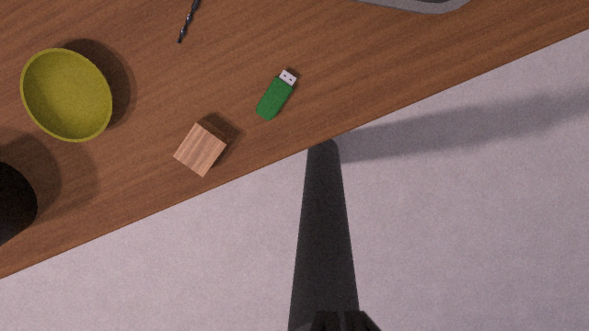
Before approaching the drill bit located at column 188, row 20, how far must I move horizontally and vertically to be lined up (mm)?
To line the gripper up with the drill bit located at column 188, row 20, it should move 103 mm left and 86 mm up.
Before approaching the plug located at column 275, row 96, how far must I move horizontally and vertically to be lined up (mm)?
To line the gripper up with the plug located at column 275, row 96, it should move 27 mm left and 21 mm up.
Before approaching point column 29, row 10, how far must I move horizontally and vertically to be lined up (mm)?
To line the gripper up with point column 29, row 10, it should move 248 mm left and 95 mm up.
Before approaching the bowl located at column 66, row 95, how far must I move horizontally and vertically to be lined up (mm)?
To line the gripper up with the bowl located at column 66, row 95, it should move 227 mm left and 20 mm up.
Camera distance of the bowl located at column 66, row 95 (mm)?
From the look of it, the bowl located at column 66, row 95 is 374 mm from the camera.
What forward advance puts the fingertips level with the block located at column 202, row 146 (mm)?
The forward distance from the fingertips along the gripper's axis to the block located at column 202, row 146 is 286 mm.
how far do the fingers have to go forward to get to the plug located at column 275, row 96
Give it in mm.
The forward offset of the plug located at column 275, row 96 from the gripper's fingertips along the gripper's pointing direction is 290 mm.
find the forward offset of the drill bit located at column 188, row 20 from the fingertips along the gripper's pointing direction
Give it in mm.
Only counting the approach direction, the drill bit located at column 188, row 20 is forward of the fingertip plane by 295 mm.
